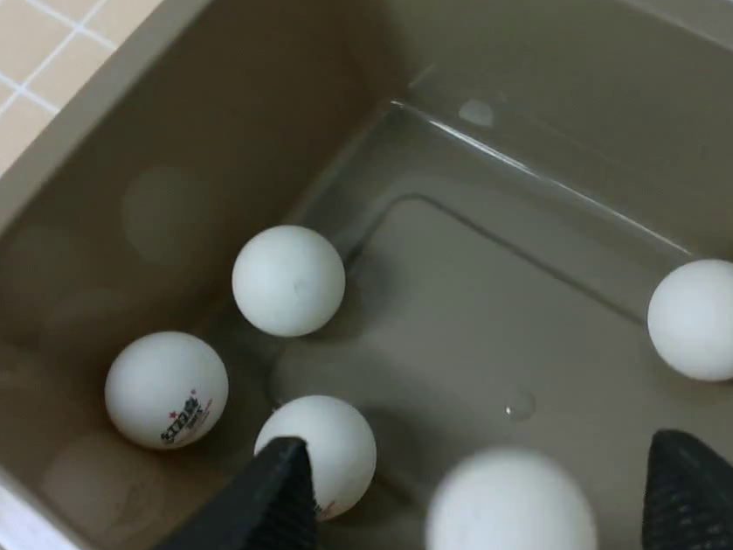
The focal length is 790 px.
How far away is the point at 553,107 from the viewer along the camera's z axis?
0.282m

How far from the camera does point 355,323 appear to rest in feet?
0.989

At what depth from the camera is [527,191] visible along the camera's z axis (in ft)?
1.012

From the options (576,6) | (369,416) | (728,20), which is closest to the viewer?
(728,20)

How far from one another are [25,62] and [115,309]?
170 mm

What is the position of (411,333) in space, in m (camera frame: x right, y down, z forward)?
(0.017, 0.022, 0.295)

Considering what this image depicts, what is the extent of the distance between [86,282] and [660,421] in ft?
0.646

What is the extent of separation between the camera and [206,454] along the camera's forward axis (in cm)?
29.3

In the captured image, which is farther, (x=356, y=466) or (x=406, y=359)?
(x=406, y=359)

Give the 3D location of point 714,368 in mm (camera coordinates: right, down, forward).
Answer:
(112, 30, 246)

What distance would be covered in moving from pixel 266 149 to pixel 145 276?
0.063m

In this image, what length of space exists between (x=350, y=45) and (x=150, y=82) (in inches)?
3.37

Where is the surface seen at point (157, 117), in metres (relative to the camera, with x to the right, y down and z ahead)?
(-0.066, -0.050, 0.261)

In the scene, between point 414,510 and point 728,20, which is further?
point 414,510

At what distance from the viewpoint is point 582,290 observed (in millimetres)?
288

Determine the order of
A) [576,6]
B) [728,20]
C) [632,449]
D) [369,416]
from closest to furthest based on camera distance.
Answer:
[728,20] → [576,6] → [632,449] → [369,416]

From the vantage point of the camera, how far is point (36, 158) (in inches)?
9.73

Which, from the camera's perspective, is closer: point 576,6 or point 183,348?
point 576,6

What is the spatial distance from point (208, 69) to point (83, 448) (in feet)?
0.410

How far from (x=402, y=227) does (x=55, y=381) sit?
13.3 cm

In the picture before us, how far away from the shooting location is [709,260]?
25.4 cm

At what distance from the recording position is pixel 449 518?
0.240 m

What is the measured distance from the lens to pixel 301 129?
31.0 centimetres
